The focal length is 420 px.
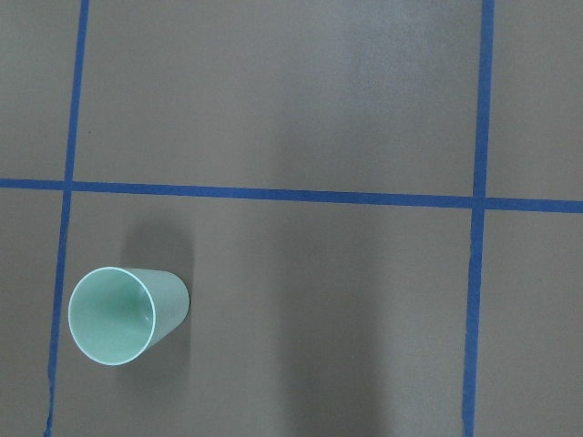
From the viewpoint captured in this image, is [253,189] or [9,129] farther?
[9,129]

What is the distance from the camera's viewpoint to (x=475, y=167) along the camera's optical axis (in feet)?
1.186

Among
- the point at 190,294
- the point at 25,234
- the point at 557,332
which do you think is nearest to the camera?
the point at 557,332

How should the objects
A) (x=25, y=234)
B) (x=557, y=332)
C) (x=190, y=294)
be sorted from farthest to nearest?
(x=25, y=234)
(x=190, y=294)
(x=557, y=332)

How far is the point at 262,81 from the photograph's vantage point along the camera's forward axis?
0.403 m

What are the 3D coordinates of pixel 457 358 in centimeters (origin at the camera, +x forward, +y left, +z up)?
(35.8, -14.2, -12.1)

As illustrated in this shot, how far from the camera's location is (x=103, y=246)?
0.431 m

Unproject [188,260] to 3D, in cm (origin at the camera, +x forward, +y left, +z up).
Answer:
(41.1, 10.1, -4.3)

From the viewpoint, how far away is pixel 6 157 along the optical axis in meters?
0.459

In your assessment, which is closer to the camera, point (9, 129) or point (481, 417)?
point (481, 417)

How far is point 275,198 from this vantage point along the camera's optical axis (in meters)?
0.396

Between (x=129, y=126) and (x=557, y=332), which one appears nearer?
(x=557, y=332)

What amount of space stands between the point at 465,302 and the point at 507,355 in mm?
54

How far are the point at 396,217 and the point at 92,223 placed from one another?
30.5 centimetres

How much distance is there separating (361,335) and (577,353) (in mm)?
174

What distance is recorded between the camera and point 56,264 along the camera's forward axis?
441 millimetres

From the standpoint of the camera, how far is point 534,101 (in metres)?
0.354

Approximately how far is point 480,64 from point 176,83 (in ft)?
0.936

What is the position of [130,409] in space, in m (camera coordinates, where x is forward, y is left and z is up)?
(0.417, 0.160, -0.191)

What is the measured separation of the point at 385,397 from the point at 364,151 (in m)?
0.219

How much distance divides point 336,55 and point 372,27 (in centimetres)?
4.0

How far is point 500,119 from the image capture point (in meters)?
0.358

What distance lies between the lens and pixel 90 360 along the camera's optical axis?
0.428m
